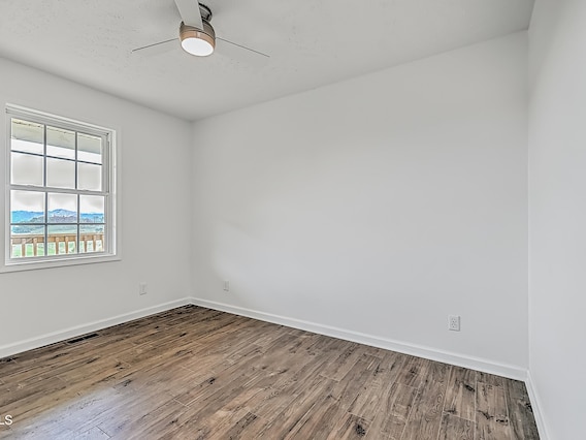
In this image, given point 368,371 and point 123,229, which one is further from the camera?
point 123,229

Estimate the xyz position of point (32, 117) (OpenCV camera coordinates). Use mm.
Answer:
(-2485, -978, 2838)

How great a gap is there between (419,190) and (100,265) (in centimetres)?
339

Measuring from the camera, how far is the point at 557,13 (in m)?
1.49

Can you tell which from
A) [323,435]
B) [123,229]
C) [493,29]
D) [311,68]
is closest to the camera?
[323,435]

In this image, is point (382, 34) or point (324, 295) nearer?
point (382, 34)

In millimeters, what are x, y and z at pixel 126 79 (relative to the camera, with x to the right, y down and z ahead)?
(-1650, -1392, 2958)

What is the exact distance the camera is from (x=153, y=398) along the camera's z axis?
2016 mm

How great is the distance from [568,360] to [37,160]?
416cm

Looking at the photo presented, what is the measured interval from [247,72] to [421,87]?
1596mm

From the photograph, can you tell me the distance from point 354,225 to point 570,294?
1.79 metres

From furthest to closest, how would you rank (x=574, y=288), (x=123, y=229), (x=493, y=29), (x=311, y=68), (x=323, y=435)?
(x=123, y=229) → (x=311, y=68) → (x=493, y=29) → (x=323, y=435) → (x=574, y=288)

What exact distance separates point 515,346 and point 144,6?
3.53m

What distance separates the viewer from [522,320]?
2261mm

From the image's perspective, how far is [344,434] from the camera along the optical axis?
67.0 inches

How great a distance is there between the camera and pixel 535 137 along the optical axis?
199cm

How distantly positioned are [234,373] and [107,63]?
2.87m

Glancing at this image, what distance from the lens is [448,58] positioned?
8.34ft

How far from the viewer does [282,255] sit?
3.47 metres

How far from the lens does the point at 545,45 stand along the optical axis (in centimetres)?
174

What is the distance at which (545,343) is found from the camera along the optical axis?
1.74 metres

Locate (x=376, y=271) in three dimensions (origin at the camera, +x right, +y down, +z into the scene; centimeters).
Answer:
(79, 49, 287)

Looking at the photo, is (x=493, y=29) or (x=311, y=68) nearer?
(x=493, y=29)
